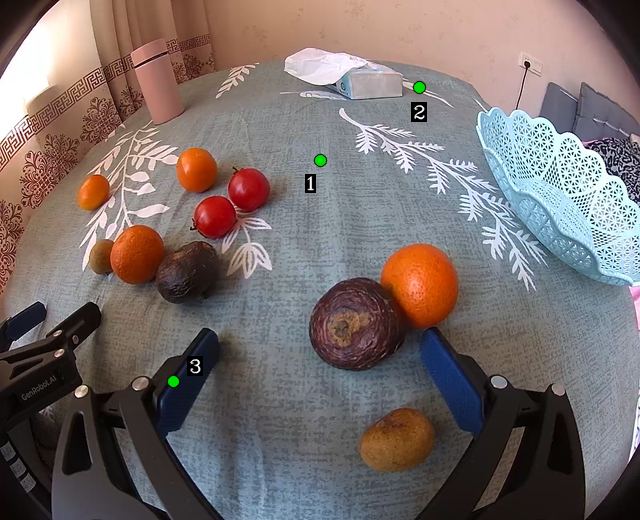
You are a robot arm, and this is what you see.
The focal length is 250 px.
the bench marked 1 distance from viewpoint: 20 centimeters
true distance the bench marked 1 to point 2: 33 centimeters
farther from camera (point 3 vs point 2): point 2
